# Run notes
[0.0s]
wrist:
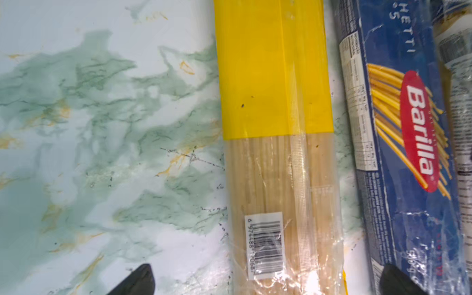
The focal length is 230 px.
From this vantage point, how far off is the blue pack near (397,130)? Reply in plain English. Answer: Approximately 15.7 centimeters.
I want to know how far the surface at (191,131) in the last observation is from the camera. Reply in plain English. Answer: 17.9 centimeters from the camera.
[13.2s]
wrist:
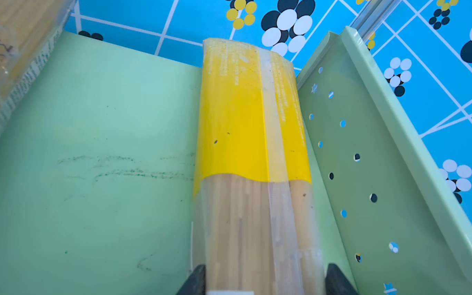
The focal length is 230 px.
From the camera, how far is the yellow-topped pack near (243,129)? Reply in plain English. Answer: The depth is 12.5 centimeters.
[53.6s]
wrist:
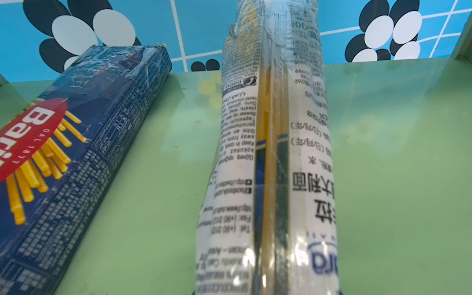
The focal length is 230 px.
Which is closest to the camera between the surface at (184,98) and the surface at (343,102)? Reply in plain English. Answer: The surface at (343,102), I think.
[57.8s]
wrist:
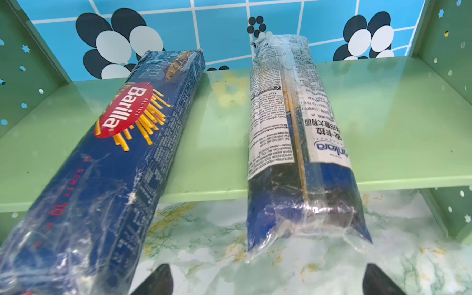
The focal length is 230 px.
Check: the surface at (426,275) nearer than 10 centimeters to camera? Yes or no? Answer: no
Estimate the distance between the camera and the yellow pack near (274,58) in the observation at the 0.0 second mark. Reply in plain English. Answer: Close to 15.6 centimeters.
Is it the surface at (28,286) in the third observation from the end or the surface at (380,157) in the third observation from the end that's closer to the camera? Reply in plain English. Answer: The nearer one is the surface at (28,286) in the third observation from the end.
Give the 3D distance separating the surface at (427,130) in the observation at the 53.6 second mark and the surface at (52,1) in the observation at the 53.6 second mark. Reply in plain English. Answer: I'd say 46.1 centimeters.
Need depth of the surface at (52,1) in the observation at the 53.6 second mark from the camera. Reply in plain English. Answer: Somewhere near 34.2 centimeters.
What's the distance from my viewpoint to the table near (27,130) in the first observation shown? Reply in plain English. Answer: That's 16.7 centimeters.
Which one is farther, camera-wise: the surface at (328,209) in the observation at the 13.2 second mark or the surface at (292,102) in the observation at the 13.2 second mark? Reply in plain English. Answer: It's the surface at (328,209) in the observation at the 13.2 second mark.
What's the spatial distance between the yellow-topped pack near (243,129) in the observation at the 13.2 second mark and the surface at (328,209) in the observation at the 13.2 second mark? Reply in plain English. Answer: Roughly 10.4 centimeters.
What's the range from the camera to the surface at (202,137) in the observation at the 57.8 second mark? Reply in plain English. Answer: Estimated at 23.7 centimeters.
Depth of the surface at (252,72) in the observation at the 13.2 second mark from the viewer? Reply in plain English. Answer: I'd say 15.7 centimeters.
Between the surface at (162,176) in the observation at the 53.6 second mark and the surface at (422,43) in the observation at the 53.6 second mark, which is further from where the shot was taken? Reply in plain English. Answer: the surface at (422,43) in the observation at the 53.6 second mark
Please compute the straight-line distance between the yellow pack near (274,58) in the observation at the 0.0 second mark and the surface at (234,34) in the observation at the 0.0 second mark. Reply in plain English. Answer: That's roughly 3.2 centimeters.
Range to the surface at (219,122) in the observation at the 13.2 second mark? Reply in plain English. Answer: Looks like 12.6 centimeters.
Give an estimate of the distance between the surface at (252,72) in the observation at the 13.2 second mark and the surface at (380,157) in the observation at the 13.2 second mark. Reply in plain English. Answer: I'd say 10.0 centimeters.
